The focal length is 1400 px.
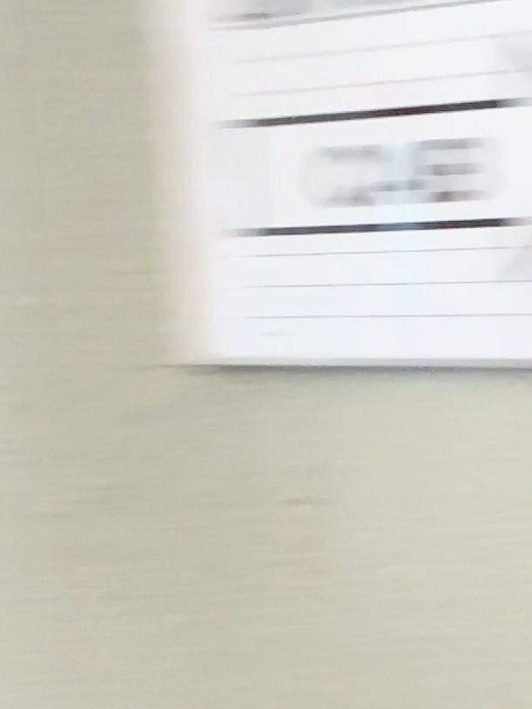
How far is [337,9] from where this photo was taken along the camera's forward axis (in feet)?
1.94

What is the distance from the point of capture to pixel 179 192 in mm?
639

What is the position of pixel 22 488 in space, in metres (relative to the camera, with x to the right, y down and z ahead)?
(-0.12, 0.07, 0.71)

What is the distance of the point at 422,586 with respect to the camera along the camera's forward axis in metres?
0.60

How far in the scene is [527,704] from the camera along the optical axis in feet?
1.92

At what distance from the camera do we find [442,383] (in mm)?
590

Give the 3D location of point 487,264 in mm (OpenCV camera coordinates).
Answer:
(90, -36, 570)

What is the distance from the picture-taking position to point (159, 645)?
0.68 meters

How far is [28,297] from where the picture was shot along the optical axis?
0.69m

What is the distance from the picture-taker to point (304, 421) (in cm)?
62

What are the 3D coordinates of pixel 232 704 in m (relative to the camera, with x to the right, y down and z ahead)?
(-0.02, 0.17, 0.66)

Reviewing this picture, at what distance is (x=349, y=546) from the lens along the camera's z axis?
2.03 ft
